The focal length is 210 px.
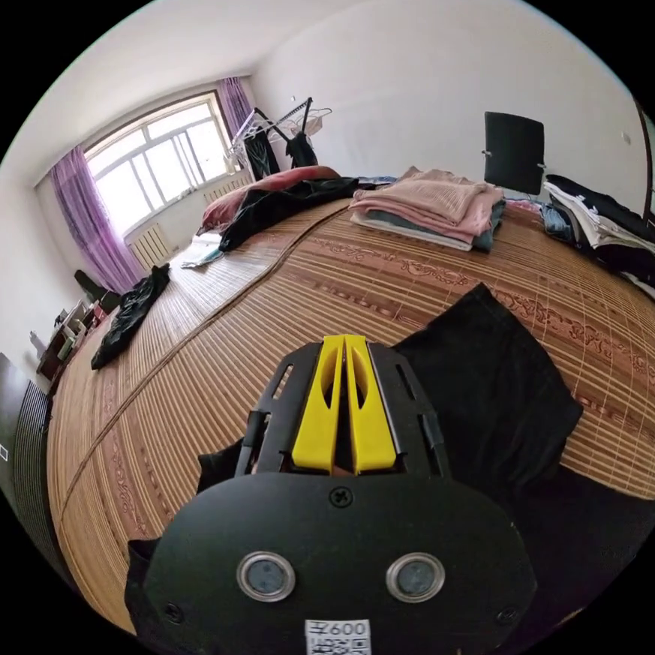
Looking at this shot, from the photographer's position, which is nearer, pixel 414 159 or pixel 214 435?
pixel 214 435

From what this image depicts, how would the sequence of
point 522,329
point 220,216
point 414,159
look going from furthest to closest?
1. point 414,159
2. point 220,216
3. point 522,329

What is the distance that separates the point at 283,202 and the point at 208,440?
37.59 inches

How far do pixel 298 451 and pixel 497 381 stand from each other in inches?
14.71

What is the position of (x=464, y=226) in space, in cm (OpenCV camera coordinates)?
(34.8, -26.3, 44.1)

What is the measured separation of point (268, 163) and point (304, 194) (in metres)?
2.40

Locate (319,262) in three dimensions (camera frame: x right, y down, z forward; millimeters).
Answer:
(-26, -193, 614)

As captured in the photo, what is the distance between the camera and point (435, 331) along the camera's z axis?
0.38 m

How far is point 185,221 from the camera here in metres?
3.46

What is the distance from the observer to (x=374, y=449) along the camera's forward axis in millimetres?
63

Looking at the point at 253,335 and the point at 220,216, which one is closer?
the point at 253,335

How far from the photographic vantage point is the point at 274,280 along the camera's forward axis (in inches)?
25.43

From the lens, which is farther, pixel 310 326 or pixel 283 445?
pixel 310 326

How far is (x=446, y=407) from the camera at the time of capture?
0.951ft

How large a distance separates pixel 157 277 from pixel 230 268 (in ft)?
2.04

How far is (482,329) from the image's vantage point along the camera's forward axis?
34.0 centimetres

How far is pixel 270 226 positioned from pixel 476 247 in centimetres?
82.9

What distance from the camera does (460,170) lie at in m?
2.06

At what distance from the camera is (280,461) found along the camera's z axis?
6.0 centimetres

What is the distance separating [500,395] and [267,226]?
1.02m

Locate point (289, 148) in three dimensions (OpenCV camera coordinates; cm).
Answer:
(-55.7, -249.2, 234.6)

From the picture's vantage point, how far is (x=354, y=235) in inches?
25.48

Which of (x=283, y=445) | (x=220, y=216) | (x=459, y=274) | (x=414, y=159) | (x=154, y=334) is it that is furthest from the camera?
(x=414, y=159)
